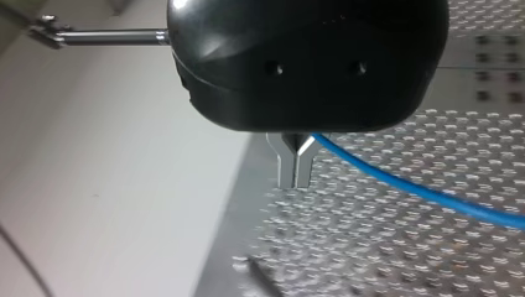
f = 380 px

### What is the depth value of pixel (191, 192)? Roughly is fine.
About 127 centimeters.

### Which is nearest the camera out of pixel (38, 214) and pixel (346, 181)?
Pixel (346, 181).

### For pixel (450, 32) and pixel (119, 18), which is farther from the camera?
Pixel (119, 18).

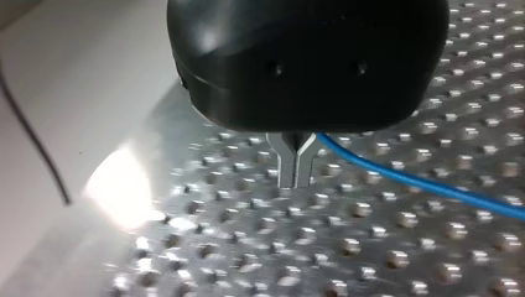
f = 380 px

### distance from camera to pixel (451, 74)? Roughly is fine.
About 23 centimeters.

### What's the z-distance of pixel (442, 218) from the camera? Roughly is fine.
About 17 centimeters.

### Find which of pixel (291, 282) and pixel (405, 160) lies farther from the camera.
Pixel (405, 160).

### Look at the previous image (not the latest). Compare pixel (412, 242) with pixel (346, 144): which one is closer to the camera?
Pixel (412, 242).

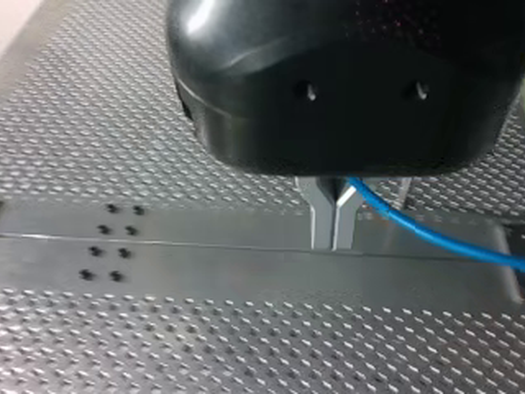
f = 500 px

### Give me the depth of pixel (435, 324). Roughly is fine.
About 48 centimeters.

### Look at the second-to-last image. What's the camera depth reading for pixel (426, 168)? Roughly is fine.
About 19 centimeters.

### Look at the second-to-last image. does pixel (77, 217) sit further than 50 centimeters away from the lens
No.

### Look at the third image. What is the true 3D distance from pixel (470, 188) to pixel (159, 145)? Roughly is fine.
About 40 centimeters.

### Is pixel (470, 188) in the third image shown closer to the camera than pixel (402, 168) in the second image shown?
No.

